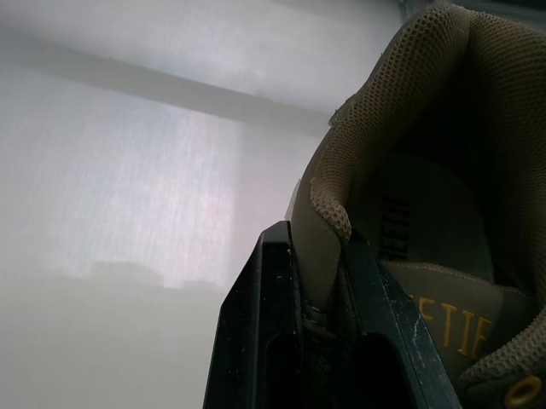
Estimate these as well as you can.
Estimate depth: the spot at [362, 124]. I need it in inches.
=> 2.9
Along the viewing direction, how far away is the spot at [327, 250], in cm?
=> 6.9
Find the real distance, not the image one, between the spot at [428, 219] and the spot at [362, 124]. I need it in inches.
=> 2.1
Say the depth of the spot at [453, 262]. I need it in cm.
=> 10.6
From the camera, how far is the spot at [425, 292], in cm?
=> 8.6
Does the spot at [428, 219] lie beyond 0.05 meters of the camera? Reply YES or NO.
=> YES.
